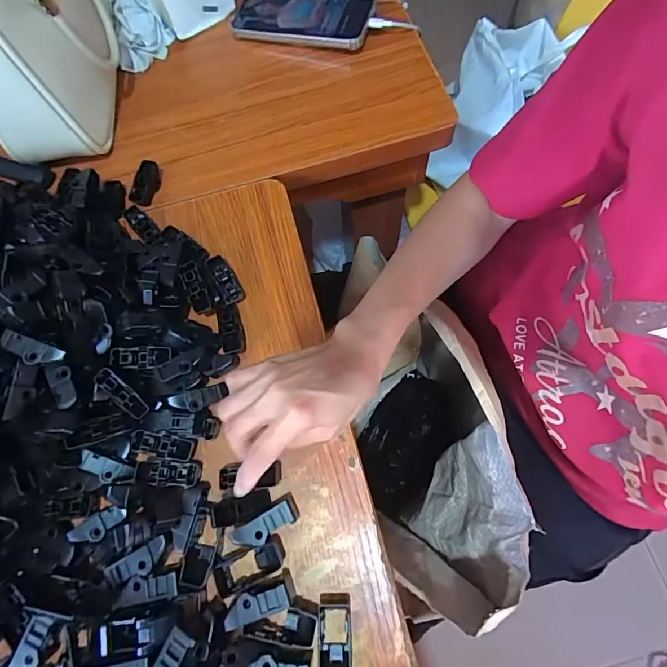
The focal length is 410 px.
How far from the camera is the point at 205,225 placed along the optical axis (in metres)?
0.410

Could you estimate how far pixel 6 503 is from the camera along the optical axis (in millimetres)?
306

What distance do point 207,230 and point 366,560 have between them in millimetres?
326

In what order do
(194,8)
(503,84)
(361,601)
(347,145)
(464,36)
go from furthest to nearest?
(464,36) → (503,84) → (194,8) → (347,145) → (361,601)

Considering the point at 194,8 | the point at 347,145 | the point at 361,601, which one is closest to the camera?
the point at 361,601

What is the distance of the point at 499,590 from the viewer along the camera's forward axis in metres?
0.390

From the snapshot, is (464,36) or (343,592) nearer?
(343,592)

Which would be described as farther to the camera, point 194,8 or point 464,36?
point 464,36

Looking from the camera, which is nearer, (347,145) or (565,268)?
(565,268)

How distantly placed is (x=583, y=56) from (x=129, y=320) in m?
0.367

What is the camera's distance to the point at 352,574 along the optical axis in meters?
0.313

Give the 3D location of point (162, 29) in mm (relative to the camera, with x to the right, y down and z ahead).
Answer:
(-210, -374, 486)

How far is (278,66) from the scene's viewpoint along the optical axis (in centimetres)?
47.2

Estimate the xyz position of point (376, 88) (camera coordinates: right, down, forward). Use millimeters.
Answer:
(48, -278, 451)

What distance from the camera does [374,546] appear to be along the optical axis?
0.317 metres

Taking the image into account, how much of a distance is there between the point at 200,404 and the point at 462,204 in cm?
28.1

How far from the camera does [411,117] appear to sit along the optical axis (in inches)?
17.10

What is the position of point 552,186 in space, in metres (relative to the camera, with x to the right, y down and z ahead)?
(0.158, -0.107, 0.292)

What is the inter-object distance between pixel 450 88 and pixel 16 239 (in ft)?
2.112

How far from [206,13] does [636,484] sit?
0.642m

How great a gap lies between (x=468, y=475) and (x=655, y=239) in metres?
0.298

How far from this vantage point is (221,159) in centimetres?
43.6

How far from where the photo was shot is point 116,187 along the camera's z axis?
0.420m
